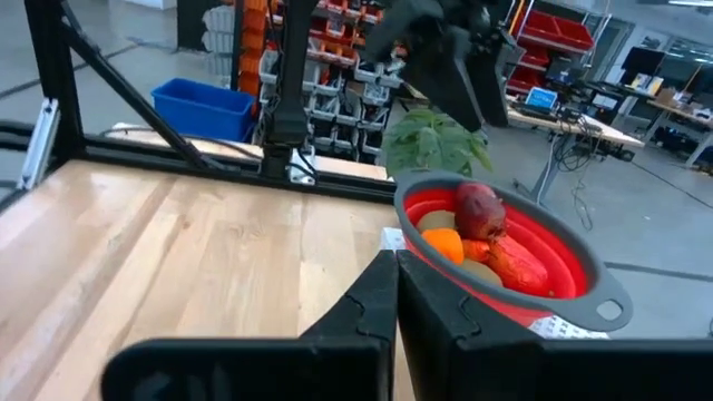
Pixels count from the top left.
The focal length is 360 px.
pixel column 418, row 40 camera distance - 281 millimeters.
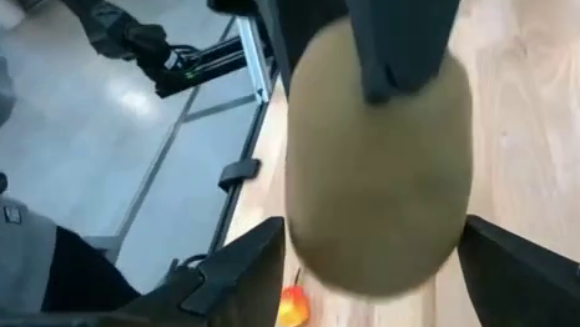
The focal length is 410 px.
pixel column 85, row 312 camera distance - 768 millimeters.
